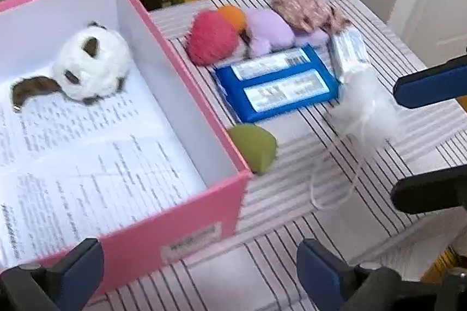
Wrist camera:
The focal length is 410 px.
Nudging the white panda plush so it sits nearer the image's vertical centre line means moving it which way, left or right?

Right

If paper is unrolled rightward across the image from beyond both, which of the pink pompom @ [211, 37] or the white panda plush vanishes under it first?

The white panda plush

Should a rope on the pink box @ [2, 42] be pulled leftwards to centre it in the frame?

No

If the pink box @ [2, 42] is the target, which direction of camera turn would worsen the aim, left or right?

Right

